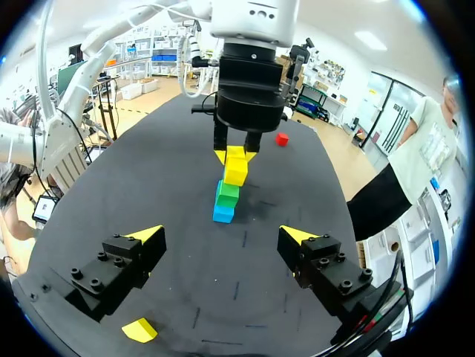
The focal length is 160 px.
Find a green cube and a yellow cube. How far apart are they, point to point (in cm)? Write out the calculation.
Green cube: pixel (226, 193), depth ≈ 23.3 cm
Yellow cube: pixel (236, 166), depth ≈ 23.2 cm
Difference in the image plane ≈ 4.1 cm
Depth difference = 23.3 - 23.2 = 0.1 cm
Total distance = √(difference in the image plane² + depth difference²) = √(4.1² + 0.1²) = 4.1 cm
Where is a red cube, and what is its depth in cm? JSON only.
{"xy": [280, 139], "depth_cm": 46.6}
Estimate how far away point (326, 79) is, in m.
2.770
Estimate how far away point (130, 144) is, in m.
0.356
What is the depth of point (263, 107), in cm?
12.3
